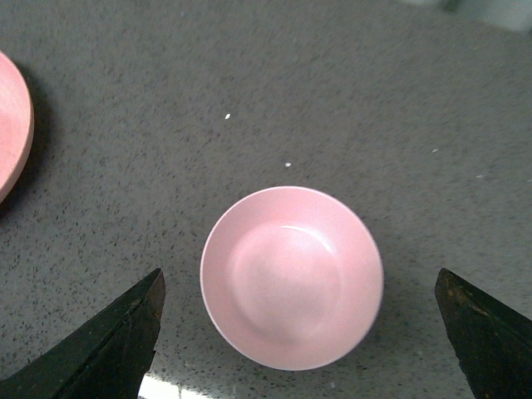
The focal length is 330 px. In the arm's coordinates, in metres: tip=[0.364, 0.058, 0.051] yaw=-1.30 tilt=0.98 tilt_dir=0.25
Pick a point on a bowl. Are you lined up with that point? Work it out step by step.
Bowl: pixel (293, 278)
Spot straight below the gripper: (267, 327)
Gap right in the image ≈ 0.020 m
Gap up in the image ≈ 0.037 m
Image right, in the arm's axes = (cos(yaw), sin(yaw)) = (cos(-1.30), sin(-1.30)) = (0.267, -0.964)
Image up, in the arm's axes = (-sin(yaw), cos(yaw)) = (0.964, 0.267)
Move = gap right × image right + gap up × image up = 0.020 × (0.267, -0.964) + 0.037 × (0.964, 0.267) = (0.041, -0.009) m
New position = tip + move = (0.364, 0.058) + (0.041, -0.009) = (0.405, 0.049) m
Distance to move = √(0.041² + (-0.009)²) = 0.042 m
Lined up (within 0.02 m)? 0.042 ≥ 0.02, so no
